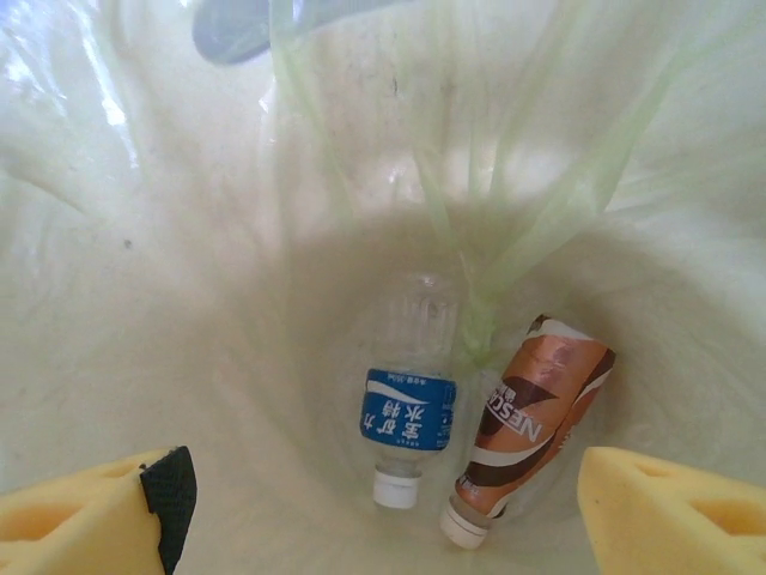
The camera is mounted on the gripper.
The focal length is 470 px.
[request] Poking the blue-labelled bottle at pixel 409,413 so it drifts toward the brown-labelled bottle at pixel 527,419: right or left side, as the camera sees it? Format: JSON
[reply] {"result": "left"}
[request] If the aim is to nudge the brown-labelled bottle at pixel 527,419 so it ends up nearer the blue-labelled bottle at pixel 409,413, should the gripper contact the brown-labelled bottle at pixel 527,419 on its left or right side from the camera's perspective? Format: JSON
[reply] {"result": "right"}
